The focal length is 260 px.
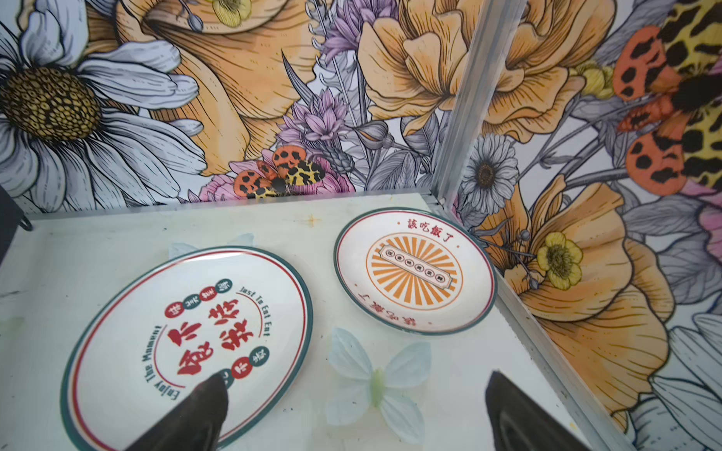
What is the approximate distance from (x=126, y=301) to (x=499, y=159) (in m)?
0.500

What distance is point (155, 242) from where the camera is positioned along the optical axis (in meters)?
0.339

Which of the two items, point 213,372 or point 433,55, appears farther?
point 433,55

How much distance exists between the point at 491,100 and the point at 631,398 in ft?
1.256

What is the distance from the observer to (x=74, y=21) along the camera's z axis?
0.939ft

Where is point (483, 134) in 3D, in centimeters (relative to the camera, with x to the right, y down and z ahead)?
(19.9, -13.7, 43.6)

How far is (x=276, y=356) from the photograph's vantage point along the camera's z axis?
23.6cm

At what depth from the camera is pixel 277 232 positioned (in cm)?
37.4

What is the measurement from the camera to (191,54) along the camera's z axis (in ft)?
1.069

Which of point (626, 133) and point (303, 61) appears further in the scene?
point (303, 61)

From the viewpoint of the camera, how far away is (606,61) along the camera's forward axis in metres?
0.269

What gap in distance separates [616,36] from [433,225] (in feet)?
0.825

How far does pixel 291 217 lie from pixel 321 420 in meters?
0.262

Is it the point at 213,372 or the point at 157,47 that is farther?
the point at 157,47

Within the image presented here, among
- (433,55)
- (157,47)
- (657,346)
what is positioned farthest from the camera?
(433,55)

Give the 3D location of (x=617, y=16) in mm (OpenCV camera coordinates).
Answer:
(239, -183, 259)

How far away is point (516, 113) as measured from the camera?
0.372 meters

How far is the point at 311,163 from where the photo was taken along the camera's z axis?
45.0 centimetres

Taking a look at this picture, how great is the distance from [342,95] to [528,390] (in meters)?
0.408

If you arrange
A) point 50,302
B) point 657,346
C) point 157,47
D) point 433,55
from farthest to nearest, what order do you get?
point 433,55, point 157,47, point 50,302, point 657,346

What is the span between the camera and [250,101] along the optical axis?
0.371m

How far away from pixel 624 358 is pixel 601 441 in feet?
0.262

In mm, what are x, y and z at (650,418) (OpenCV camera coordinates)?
(275, 171, 243)
